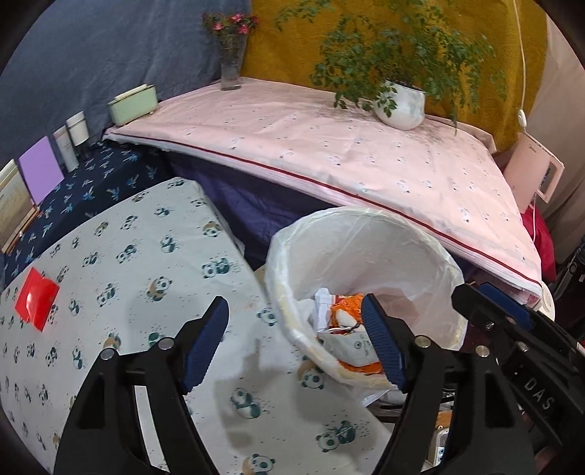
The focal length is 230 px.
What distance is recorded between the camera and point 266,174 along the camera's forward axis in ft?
1.209

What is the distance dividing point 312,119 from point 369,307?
1.784 feet

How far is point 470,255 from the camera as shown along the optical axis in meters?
0.264

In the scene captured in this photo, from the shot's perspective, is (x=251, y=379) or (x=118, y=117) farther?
(x=118, y=117)

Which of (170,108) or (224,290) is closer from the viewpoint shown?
(224,290)

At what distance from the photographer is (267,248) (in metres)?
0.770

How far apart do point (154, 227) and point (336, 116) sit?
0.542 m

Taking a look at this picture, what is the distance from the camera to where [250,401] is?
16.1cm

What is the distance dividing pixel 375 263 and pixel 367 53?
56.4cm

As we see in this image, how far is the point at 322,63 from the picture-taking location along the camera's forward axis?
497 mm

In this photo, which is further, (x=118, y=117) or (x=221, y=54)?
(x=221, y=54)

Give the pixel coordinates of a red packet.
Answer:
(37, 298)

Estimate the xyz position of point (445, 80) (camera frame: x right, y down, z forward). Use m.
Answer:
(0.371, -0.383, 0.351)

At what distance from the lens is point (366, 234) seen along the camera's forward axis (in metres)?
0.342

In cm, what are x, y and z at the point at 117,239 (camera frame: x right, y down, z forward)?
(-28.0, 0.4, 27.7)

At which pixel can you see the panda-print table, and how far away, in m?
(146, 256), 0.262 m

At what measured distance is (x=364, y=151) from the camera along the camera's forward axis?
0.418 m

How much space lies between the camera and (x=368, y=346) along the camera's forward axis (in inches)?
11.84

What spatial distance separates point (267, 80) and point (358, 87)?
2.161 feet
